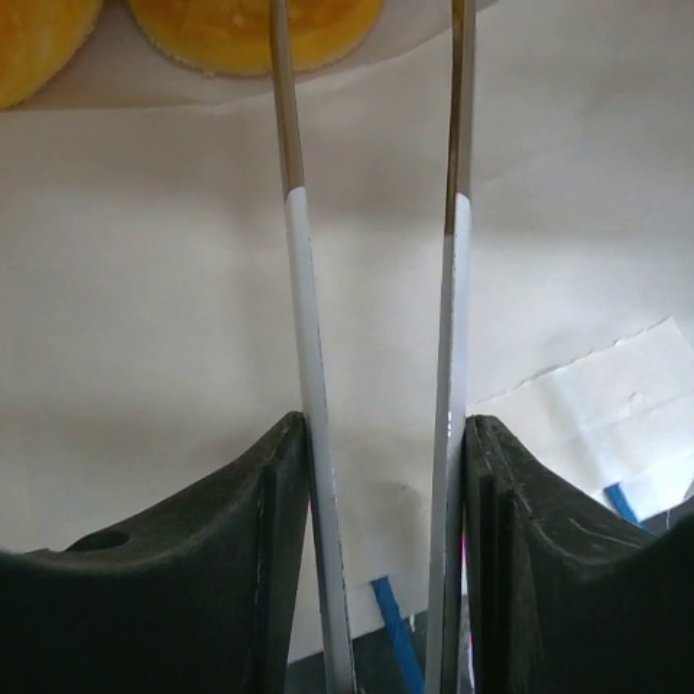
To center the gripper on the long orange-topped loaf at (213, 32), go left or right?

Left

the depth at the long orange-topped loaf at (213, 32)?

23.3 cm

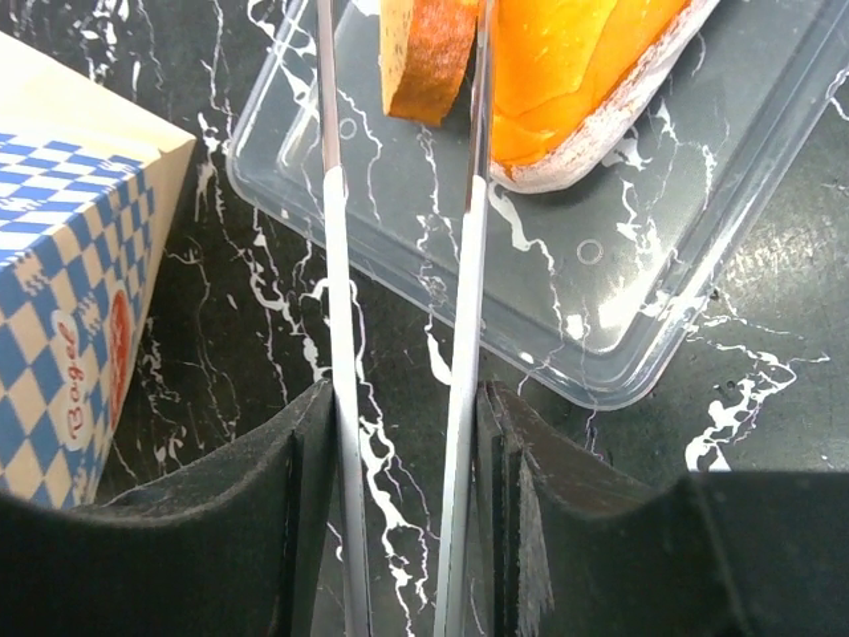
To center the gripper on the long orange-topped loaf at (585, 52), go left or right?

Right

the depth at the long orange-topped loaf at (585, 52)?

20.5 cm

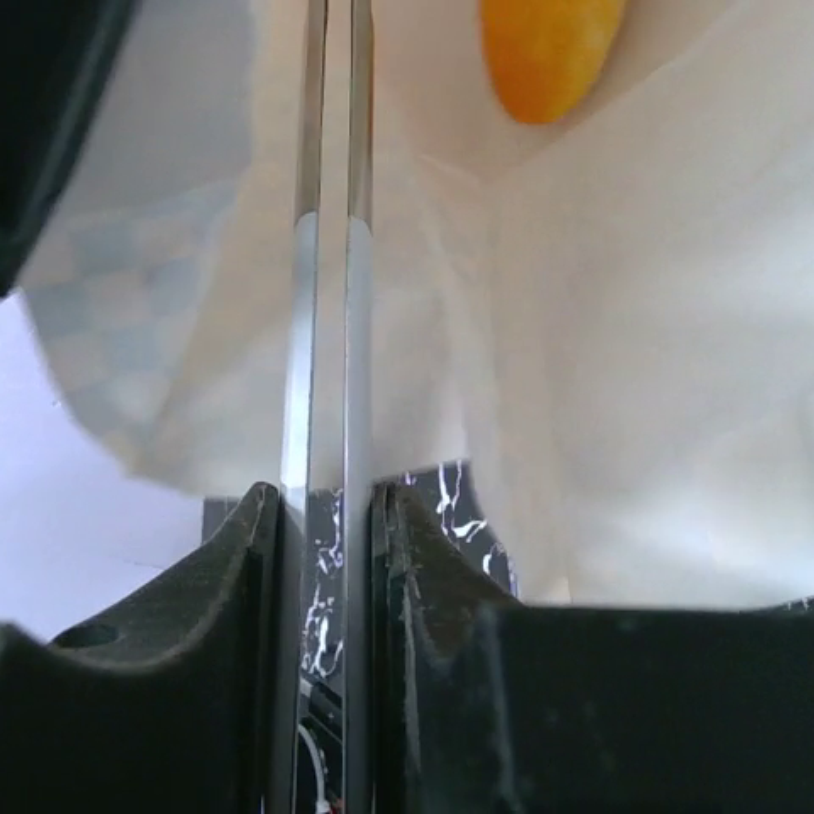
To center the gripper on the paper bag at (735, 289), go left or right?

Right

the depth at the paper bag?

24.5 cm

